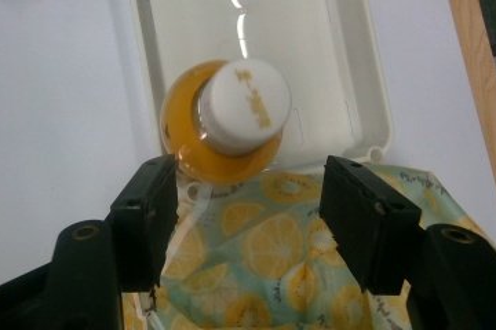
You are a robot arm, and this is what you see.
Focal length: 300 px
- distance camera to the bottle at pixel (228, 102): 10 centimetres
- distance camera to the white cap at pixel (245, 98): 10 centimetres
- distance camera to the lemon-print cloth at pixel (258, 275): 18 centimetres
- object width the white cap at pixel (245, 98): 3 centimetres
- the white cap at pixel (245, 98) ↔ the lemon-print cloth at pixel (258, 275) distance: 12 centimetres
